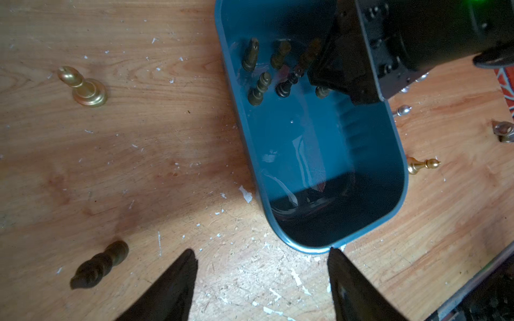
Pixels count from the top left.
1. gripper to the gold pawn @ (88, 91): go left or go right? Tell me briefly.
Left, as far as I can tell.
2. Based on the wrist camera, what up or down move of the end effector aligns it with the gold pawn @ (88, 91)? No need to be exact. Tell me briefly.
Roughly 6 centimetres up.
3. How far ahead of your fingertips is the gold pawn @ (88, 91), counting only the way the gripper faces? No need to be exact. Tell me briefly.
Still 10 centimetres.
